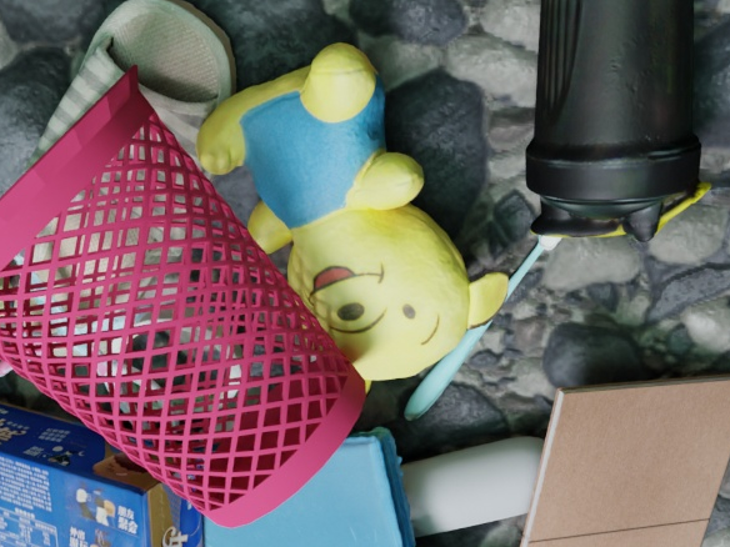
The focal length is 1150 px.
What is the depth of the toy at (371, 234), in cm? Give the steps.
Edges: (257, 84), (436, 364)
True size ≈ 20.5 cm
Size in the image = √((436 − 257)² + (364 − 84)²) = 332 px
Distance = focal length × true size ÷ size in the image = 1150 × 20.5 ÷ 332 = 71.0 cm
